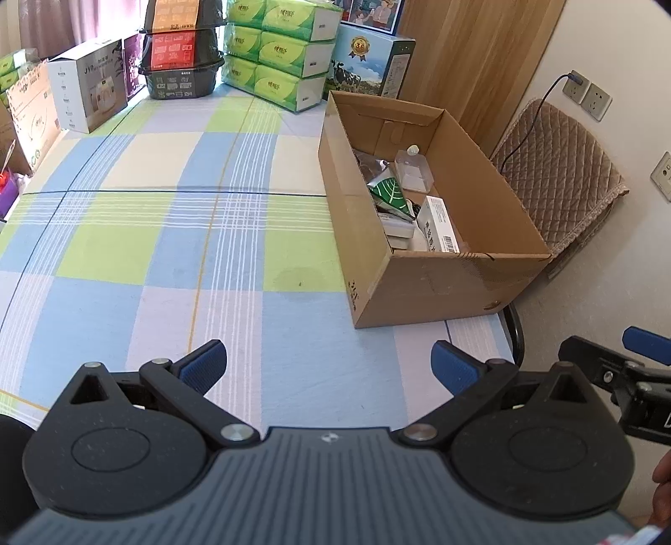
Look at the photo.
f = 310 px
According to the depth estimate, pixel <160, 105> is 57.1 cm from the camera.
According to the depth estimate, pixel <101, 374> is 7.3 cm from the camera.
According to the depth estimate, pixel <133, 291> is 31.5 cm from the camera.
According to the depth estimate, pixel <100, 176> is 41.6 cm from the camera.
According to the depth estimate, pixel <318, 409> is 28.1 cm from the camera.
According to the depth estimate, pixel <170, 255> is 35.6 cm from the camera.
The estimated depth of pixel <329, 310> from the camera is 35.2 cm.
